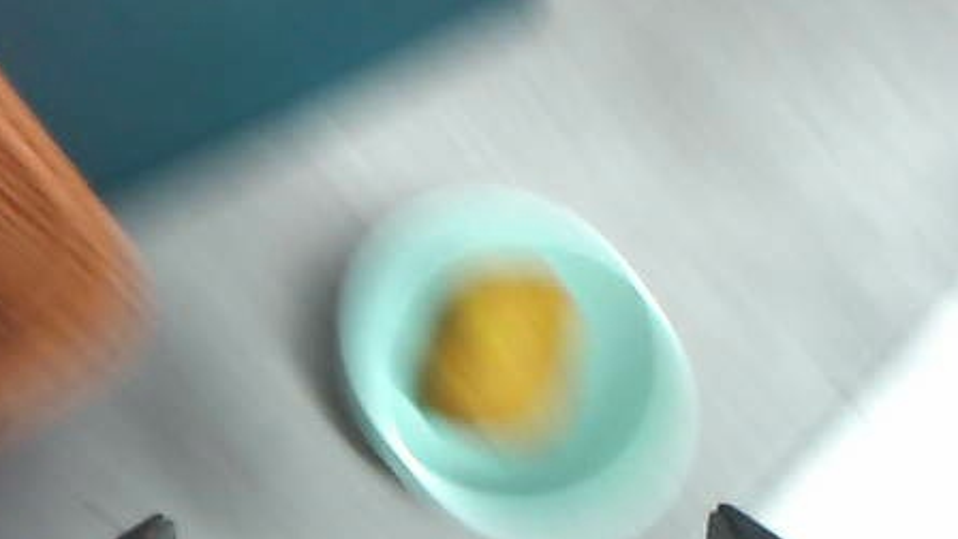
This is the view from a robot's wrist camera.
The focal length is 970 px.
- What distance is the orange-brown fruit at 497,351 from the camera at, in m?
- Around 0.335 metres
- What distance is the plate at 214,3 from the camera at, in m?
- Around 0.408 metres
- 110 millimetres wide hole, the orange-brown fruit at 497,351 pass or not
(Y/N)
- Y
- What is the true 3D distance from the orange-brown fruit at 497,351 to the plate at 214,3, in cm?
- Around 19.7 centimetres
